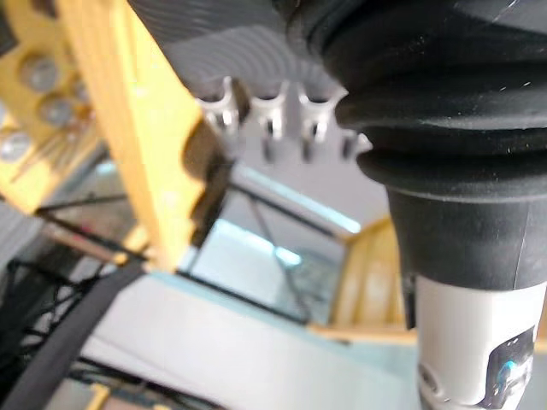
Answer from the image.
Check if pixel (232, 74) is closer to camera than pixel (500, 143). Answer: no
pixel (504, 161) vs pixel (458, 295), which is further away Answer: pixel (458, 295)
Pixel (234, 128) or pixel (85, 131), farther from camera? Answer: pixel (85, 131)
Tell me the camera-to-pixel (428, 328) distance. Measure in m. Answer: around 0.086 metres
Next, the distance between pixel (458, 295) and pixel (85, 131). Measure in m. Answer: around 1.206 metres
